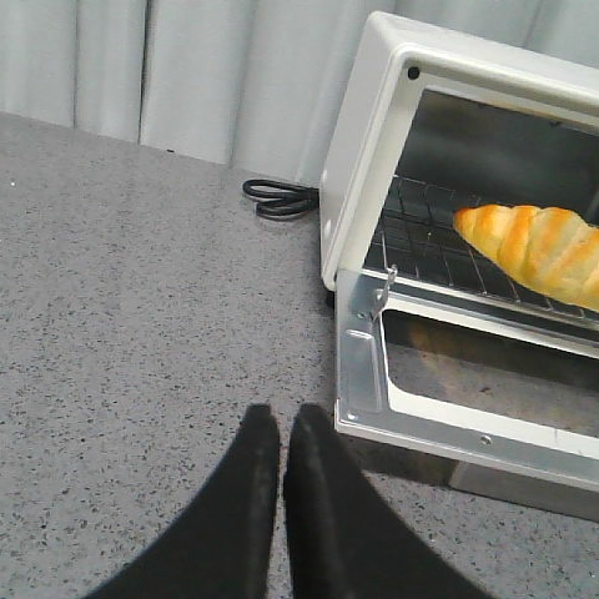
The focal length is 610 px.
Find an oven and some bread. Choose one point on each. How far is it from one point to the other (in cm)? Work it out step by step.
Oven: pixel (368, 162), depth ~ 41.2 cm
Bread: pixel (568, 260), depth ~ 40.4 cm
Difference across the image ~ 14.4 cm
Depth difference = 41.2 - 40.4 = 0.8 cm
Straight-line distance = sqrt(difference across the image**2 + depth difference**2) = sqrt(14.4**2 + 0.8**2) = 14.4 cm
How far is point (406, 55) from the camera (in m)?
0.377
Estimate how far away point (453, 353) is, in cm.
46.6
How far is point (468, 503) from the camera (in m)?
0.340
